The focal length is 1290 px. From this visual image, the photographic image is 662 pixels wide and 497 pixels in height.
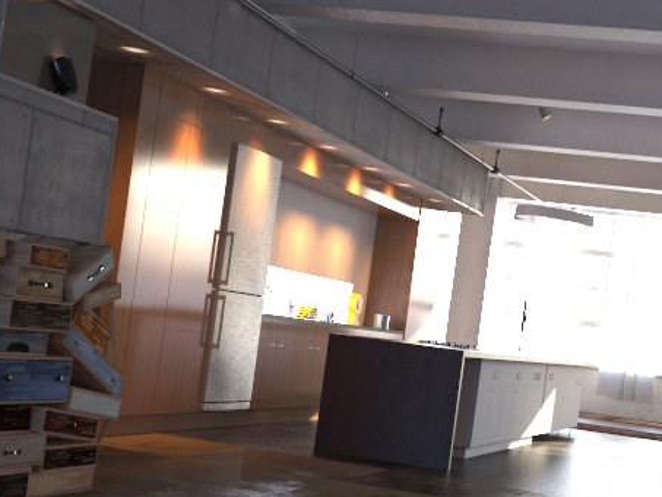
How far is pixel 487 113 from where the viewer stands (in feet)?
51.7

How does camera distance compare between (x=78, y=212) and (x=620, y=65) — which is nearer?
(x=78, y=212)

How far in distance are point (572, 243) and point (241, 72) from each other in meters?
14.7

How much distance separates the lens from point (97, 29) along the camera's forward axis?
868 cm

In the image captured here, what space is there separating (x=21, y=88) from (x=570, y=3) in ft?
13.7

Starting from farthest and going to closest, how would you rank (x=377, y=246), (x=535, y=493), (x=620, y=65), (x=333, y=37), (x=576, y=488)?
(x=377, y=246)
(x=333, y=37)
(x=620, y=65)
(x=576, y=488)
(x=535, y=493)

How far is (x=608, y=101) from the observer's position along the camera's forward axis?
1232cm

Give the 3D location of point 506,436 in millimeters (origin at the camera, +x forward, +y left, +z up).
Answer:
(12562, -1717, -1845)

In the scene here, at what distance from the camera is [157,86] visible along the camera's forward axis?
9859mm

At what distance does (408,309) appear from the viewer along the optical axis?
1616 centimetres

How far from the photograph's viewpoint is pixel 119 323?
9677 millimetres

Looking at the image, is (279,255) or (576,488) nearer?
(576,488)

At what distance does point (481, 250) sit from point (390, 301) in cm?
550

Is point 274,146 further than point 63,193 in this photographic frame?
Yes

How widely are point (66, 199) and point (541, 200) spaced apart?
13.0 m

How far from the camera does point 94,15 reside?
824 cm

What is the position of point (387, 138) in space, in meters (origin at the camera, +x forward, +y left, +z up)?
(13.28, -0.59, 1.12)

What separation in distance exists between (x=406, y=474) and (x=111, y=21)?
380cm

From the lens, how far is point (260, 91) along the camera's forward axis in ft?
34.0

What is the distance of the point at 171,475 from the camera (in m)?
7.98

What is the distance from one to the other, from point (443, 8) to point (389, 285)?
6722 millimetres

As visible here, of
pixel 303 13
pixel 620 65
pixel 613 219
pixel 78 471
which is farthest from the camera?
pixel 613 219

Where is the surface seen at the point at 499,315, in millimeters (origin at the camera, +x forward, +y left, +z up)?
(24201, -3156, -1245)
